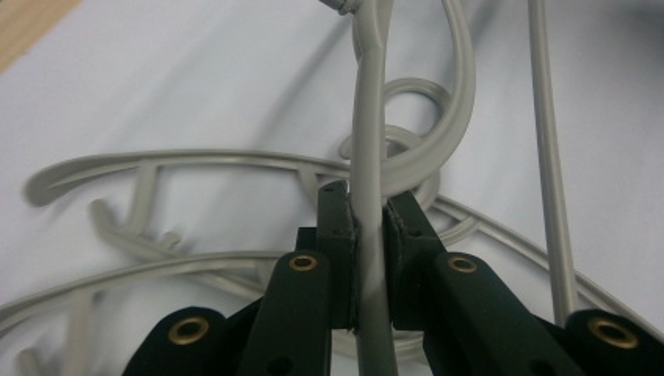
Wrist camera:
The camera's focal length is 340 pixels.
which nearer point (418,157) or point (240,108)	point (418,157)
which nearer point (30,171) or point (448,38)	point (30,171)
Distance (point (511,107), point (326,68)) (millimetres)	142
viewer distance to point (260,144) (millimetres)	240
line length point (260,144) to point (240,108) (millimetres)	35
